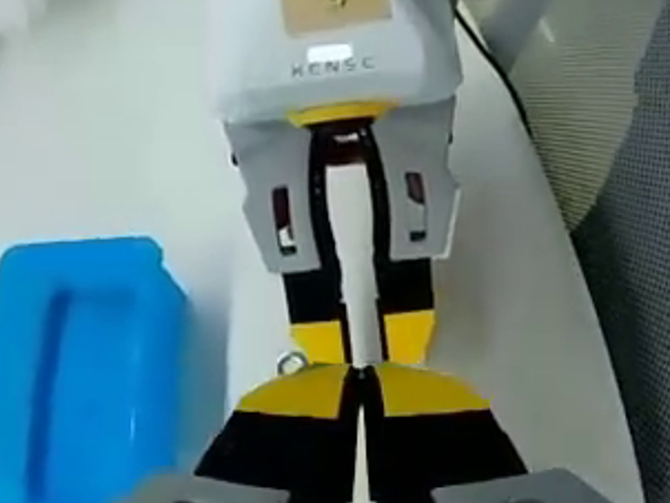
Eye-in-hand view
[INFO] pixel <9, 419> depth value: 22.3 centimeters
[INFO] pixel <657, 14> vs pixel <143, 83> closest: pixel <657, 14>
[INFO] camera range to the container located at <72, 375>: 25.6 centimeters
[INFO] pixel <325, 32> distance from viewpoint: 9.6 centimeters
